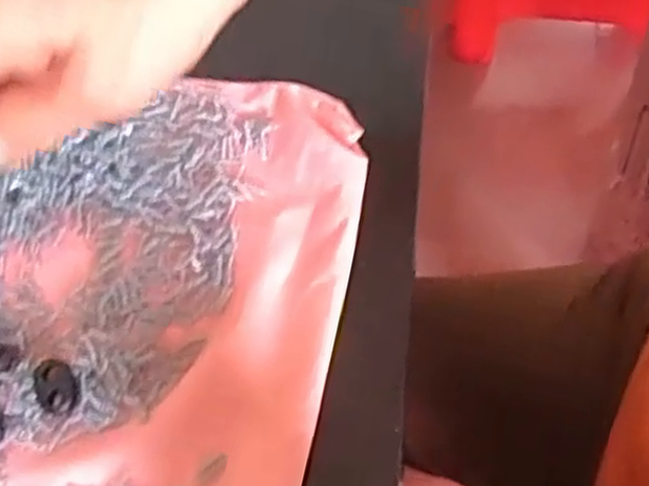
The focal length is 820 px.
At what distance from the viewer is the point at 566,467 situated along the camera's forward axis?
0.51 metres

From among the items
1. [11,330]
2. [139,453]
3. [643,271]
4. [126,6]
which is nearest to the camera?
[126,6]

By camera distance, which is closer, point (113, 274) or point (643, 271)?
point (113, 274)

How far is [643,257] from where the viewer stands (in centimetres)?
48.5

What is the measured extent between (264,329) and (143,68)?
0.11 metres

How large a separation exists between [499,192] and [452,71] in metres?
0.16

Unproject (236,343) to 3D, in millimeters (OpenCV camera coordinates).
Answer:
(-33, 39, 318)

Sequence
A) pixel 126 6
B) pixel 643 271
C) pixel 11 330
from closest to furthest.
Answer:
pixel 126 6 < pixel 11 330 < pixel 643 271

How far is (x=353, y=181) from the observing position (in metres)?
0.33

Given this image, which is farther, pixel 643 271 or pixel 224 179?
pixel 643 271

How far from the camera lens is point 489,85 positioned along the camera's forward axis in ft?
3.29

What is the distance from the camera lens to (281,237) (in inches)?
13.20

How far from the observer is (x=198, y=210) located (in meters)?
0.35

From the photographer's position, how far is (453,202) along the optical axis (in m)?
1.04

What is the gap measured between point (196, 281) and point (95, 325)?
43 mm

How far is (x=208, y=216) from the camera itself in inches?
13.66

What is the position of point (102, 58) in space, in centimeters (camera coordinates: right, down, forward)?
(-6.9, -5.7, 26.3)

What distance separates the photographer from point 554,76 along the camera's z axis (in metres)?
0.99

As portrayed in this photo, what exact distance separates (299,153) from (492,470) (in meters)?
0.29

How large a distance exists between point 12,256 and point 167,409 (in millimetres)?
102

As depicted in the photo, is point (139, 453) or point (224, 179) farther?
point (224, 179)

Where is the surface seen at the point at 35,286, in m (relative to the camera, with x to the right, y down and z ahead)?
(-0.120, 0.019, 0.348)

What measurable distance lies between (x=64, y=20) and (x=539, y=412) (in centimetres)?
38.0
